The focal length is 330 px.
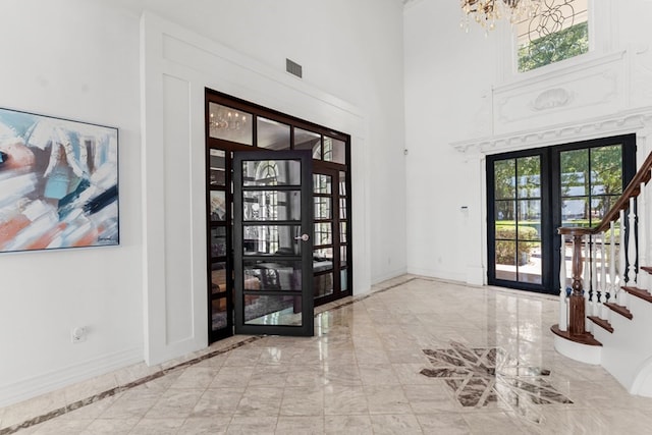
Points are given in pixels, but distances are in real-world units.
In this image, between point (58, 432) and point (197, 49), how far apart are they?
338cm

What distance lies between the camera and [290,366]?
3.04 metres

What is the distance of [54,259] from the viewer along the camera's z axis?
263 cm

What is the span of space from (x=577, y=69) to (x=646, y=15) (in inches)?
36.5

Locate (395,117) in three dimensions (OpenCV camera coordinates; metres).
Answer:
(1.50, -2.14, 7.08)

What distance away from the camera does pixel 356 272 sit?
18.5ft

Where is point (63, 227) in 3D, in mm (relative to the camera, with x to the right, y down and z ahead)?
(-2113, 82, 2658)

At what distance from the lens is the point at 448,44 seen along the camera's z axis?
6699 mm

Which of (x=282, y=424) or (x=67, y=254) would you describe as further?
(x=67, y=254)

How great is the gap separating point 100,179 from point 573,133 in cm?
636

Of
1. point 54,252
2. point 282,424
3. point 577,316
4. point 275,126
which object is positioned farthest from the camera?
point 275,126

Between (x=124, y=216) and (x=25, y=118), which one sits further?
(x=124, y=216)

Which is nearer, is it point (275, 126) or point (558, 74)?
point (275, 126)

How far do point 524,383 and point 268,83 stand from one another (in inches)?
162

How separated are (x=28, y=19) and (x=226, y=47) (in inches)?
66.5

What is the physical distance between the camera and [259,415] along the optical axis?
2297mm

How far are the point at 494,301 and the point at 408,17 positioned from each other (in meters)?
6.13

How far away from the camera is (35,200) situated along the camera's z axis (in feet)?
8.26

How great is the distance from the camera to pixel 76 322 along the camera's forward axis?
2.75 metres

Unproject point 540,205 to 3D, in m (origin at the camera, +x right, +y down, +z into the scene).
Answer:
(3.66, -0.21, 5.63)

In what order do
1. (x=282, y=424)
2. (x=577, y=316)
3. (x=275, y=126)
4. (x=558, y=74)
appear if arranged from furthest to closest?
(x=558, y=74), (x=275, y=126), (x=577, y=316), (x=282, y=424)

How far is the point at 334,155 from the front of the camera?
215 inches

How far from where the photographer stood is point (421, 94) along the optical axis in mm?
7117
